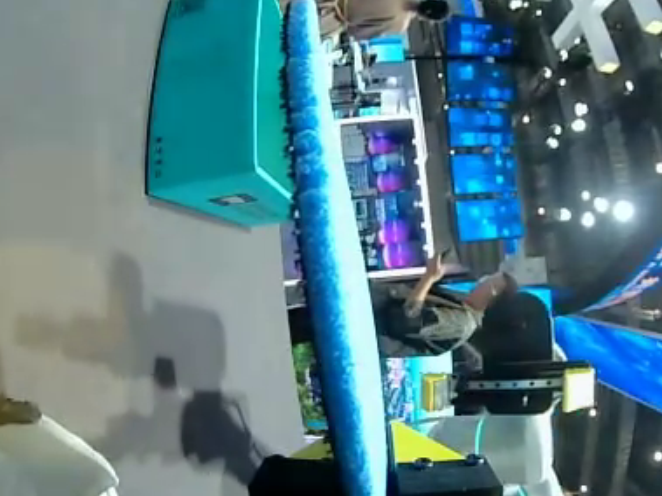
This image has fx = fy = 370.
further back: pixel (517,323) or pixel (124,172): pixel (124,172)
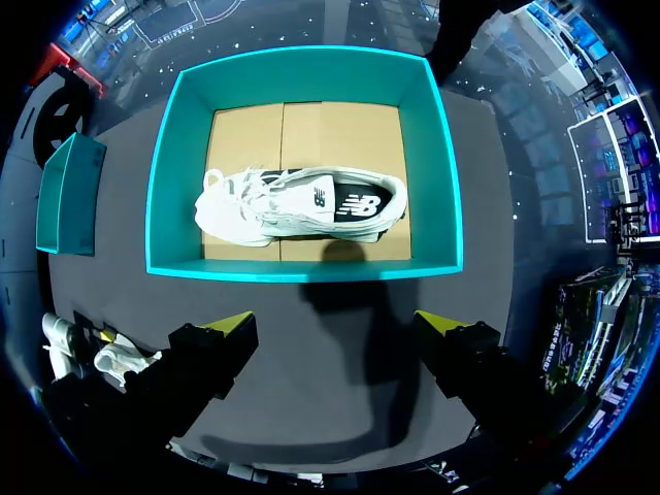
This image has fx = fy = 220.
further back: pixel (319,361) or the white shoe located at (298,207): pixel (319,361)
